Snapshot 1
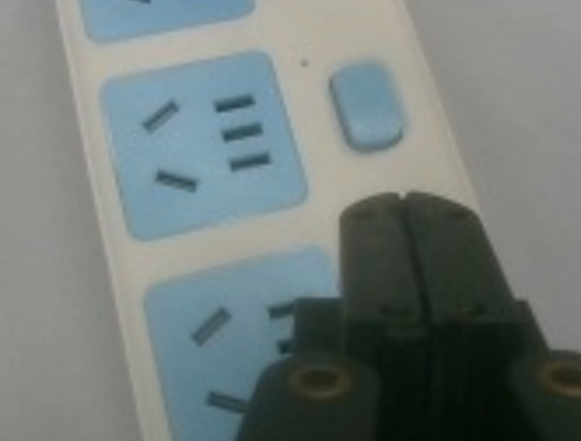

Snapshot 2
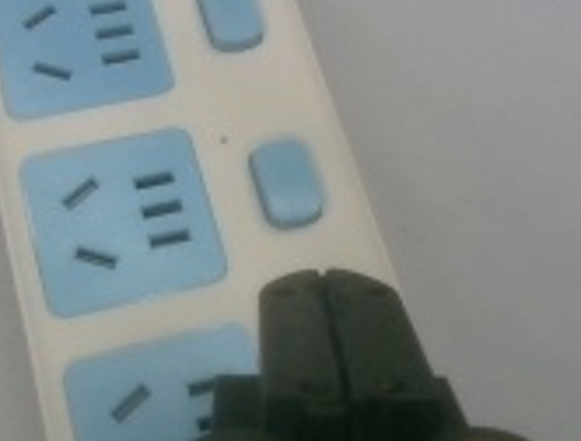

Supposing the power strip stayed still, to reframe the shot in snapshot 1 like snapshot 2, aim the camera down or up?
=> Up.
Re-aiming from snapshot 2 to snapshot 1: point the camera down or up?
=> Down.
